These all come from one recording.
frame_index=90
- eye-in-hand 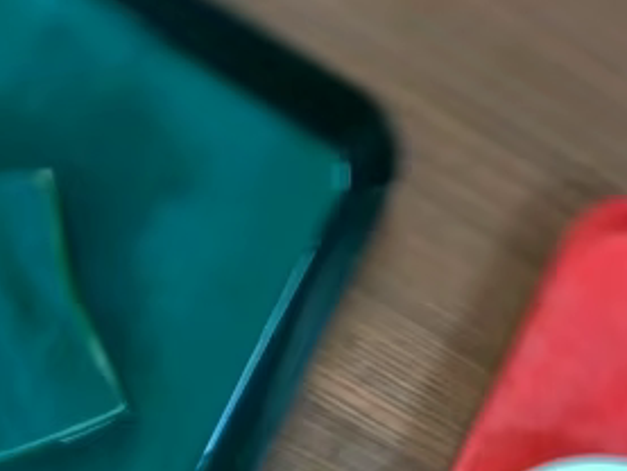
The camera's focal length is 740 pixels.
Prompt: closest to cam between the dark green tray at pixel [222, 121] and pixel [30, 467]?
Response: Pixel [30, 467]

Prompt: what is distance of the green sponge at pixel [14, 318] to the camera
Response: 23.4 cm

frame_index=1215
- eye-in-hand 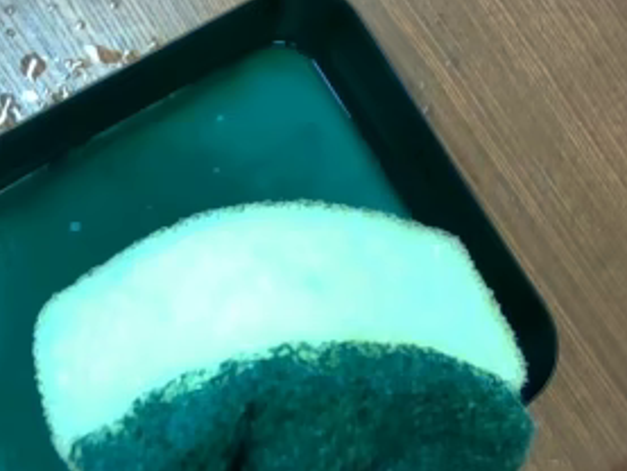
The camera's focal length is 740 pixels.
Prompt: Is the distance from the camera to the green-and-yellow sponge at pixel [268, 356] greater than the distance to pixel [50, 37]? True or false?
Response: False

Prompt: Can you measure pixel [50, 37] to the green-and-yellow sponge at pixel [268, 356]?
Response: 27.7 cm

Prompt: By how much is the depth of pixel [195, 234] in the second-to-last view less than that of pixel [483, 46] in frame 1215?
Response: 7.5 cm

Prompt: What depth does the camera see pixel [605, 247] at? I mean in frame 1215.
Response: 36.0 cm

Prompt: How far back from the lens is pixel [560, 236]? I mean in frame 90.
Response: 34.5 cm

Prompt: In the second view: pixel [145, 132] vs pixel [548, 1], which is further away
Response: Pixel [548, 1]

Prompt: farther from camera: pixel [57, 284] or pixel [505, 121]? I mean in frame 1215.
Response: Pixel [505, 121]

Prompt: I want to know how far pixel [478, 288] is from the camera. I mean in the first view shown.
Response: 32.7 cm

